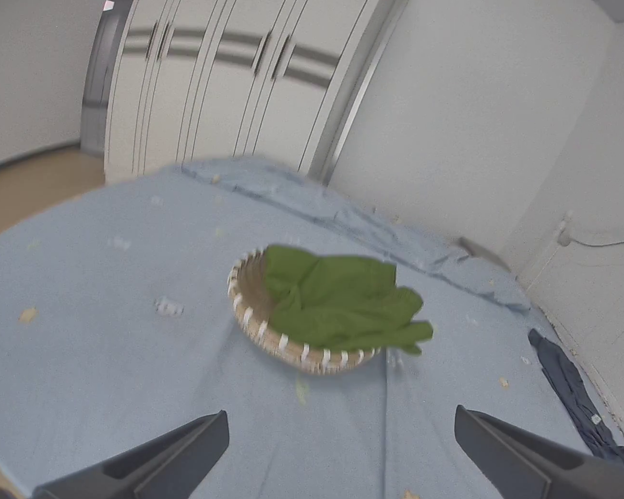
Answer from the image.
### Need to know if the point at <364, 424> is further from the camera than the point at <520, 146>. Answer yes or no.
No.

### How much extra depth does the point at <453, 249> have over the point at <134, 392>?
765 mm.

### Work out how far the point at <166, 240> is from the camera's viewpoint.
528 mm.

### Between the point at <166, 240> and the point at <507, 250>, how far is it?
2211 mm.

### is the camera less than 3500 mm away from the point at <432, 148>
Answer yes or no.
Yes.

